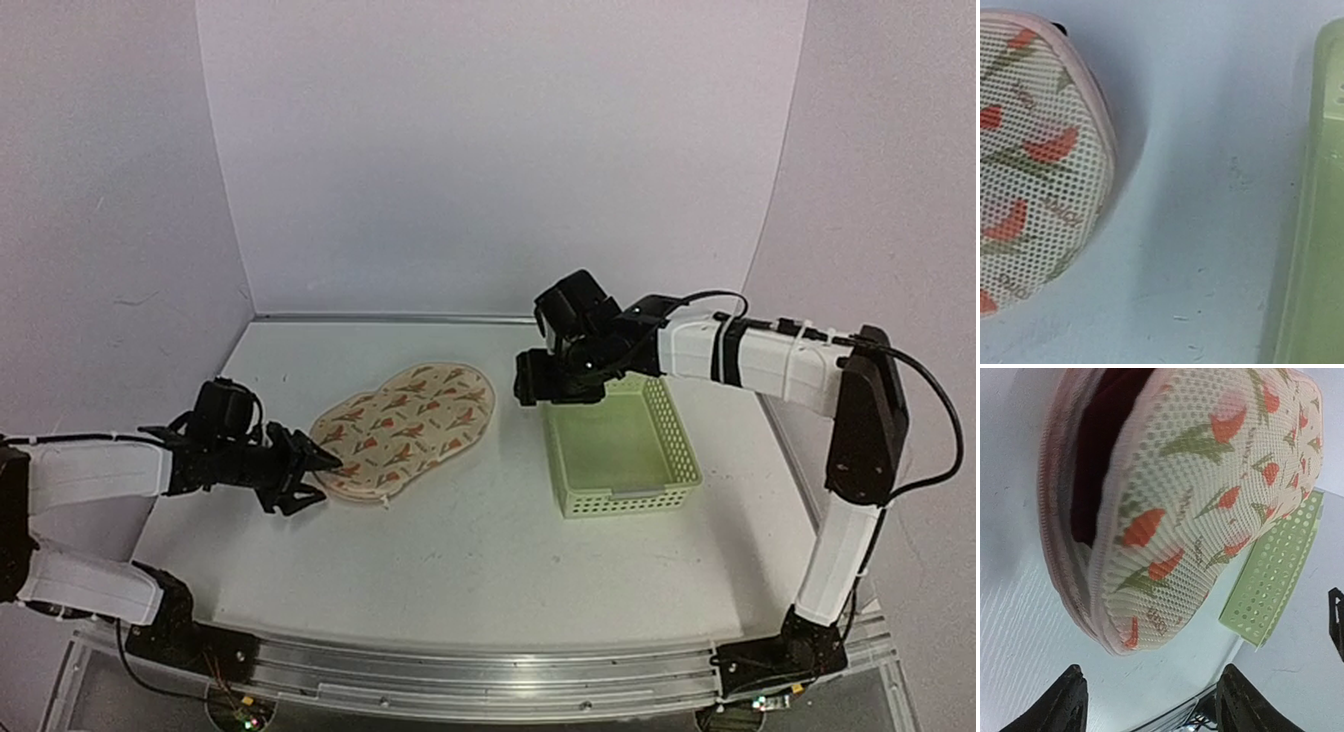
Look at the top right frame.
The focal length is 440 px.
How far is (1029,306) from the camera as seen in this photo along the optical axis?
10.05 inches

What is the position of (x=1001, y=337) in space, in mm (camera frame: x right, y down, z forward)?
(-101, 96, 253)

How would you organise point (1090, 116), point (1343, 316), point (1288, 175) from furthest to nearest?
1. point (1288, 175)
2. point (1343, 316)
3. point (1090, 116)

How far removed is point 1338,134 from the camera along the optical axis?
249mm

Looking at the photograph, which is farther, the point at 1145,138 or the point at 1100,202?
the point at 1145,138

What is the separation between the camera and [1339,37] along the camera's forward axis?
0.178m

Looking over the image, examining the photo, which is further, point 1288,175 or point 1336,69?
point 1288,175

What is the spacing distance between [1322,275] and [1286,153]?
7.3cm

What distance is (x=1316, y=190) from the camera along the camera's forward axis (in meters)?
0.243

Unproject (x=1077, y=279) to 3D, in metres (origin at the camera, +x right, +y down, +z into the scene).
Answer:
(-0.050, 0.057, 0.255)

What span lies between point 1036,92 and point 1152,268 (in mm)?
116

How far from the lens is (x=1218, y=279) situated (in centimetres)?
24.2

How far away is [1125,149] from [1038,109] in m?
0.073

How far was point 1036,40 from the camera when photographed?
21.5cm

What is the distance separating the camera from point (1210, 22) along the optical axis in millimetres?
283

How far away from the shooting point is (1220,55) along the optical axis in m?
0.276

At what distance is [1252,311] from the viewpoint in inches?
9.21

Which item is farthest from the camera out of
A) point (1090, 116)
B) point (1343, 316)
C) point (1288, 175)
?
point (1288, 175)

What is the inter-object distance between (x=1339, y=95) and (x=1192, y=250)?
120 millimetres

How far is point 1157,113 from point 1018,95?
9.0 centimetres

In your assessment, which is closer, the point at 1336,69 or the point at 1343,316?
the point at 1336,69

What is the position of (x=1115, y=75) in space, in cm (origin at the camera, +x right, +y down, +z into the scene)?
(-3.0, -7.0, 28.4)

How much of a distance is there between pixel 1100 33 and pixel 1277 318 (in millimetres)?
218
